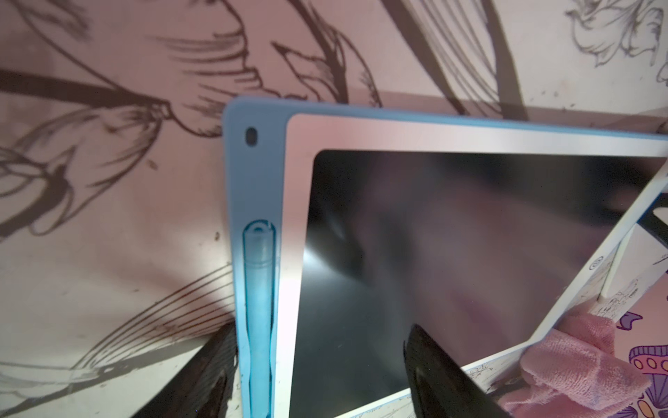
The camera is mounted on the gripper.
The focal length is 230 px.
If you're looking at the stylus at (258, 232) in the image and want to look at the drawing tablet at (446, 224) next, which way do you shift your gaze, left or right? right
Numbering them 1 and 2 from the left in this photo, which gets number 1, the drawing tablet at (446, 224) or the stylus at (258, 232)? the stylus
Were the photo reflected across its horizontal midline, where would the fluffy pink cloth at (583, 384) end up, left or right? right
